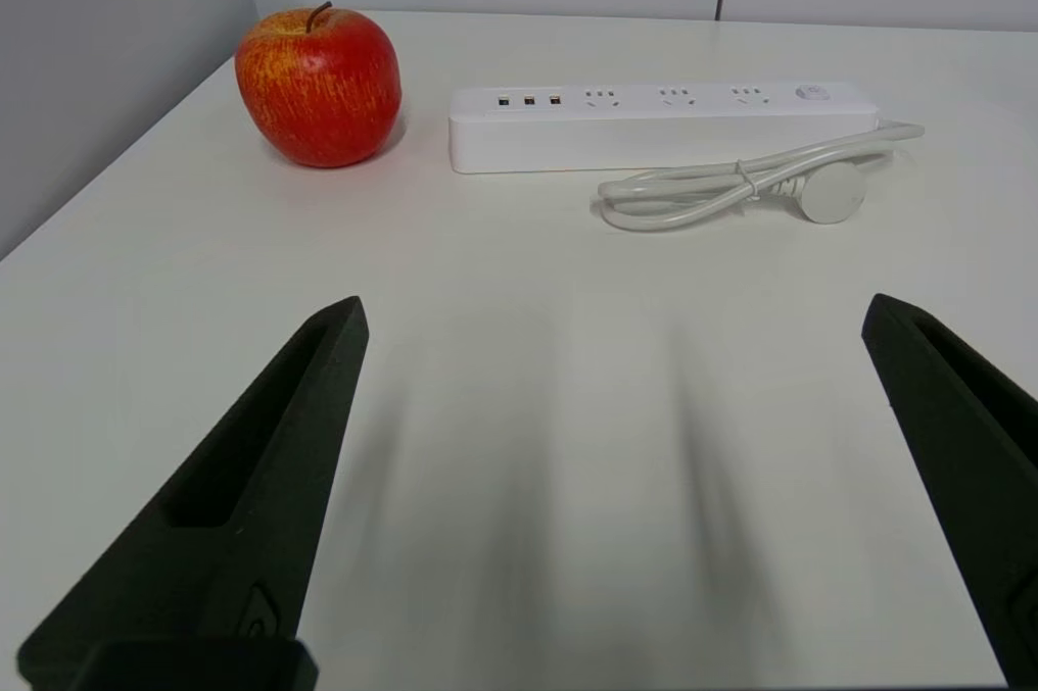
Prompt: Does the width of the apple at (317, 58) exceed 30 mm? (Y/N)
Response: Y

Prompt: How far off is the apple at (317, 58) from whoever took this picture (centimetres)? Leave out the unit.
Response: 31.6

